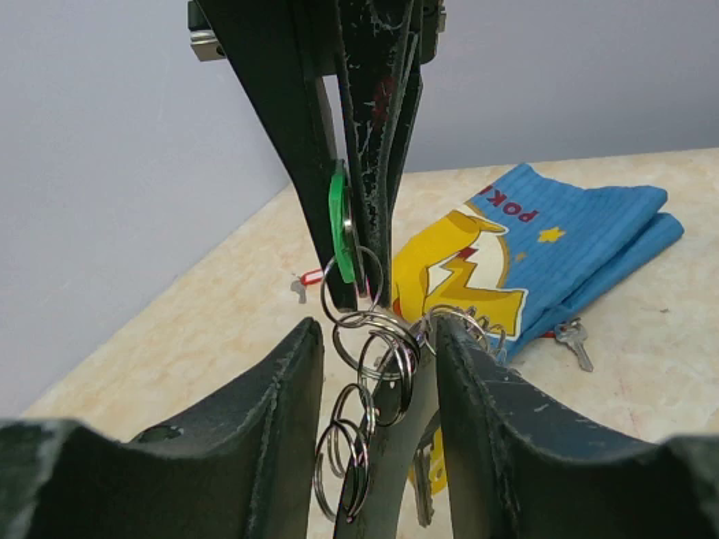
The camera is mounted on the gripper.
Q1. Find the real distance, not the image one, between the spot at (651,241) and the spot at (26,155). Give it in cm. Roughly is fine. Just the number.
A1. 66

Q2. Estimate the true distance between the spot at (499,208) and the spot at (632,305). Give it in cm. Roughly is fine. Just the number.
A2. 18

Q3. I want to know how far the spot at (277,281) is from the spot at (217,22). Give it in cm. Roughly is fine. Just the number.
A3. 57

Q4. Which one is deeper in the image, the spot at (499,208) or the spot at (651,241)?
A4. spot at (499,208)

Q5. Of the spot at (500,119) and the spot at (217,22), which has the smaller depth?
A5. spot at (217,22)

